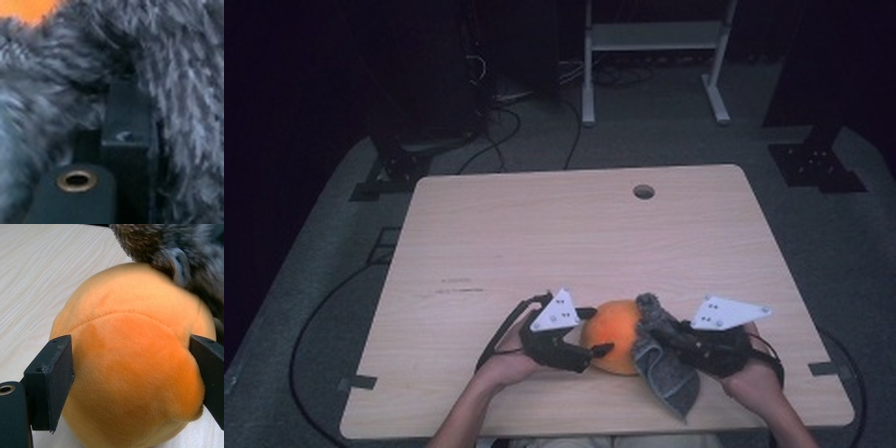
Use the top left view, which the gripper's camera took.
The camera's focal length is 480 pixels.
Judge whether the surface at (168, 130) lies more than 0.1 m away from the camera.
No
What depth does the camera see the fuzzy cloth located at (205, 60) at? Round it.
0.08 m
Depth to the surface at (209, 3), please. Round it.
0.08 m
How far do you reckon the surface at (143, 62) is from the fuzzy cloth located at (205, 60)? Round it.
0.01 m
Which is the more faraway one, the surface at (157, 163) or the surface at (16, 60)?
The surface at (16, 60)
